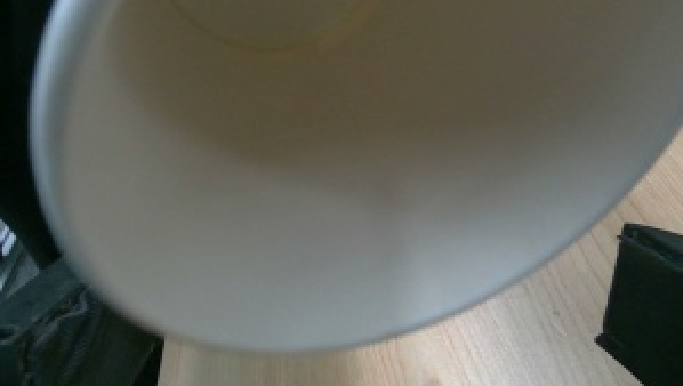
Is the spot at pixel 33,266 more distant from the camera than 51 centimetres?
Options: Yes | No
Yes
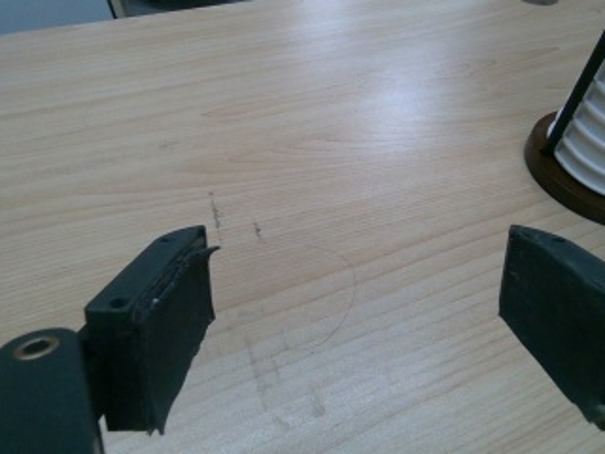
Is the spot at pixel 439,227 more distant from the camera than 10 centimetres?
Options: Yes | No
Yes
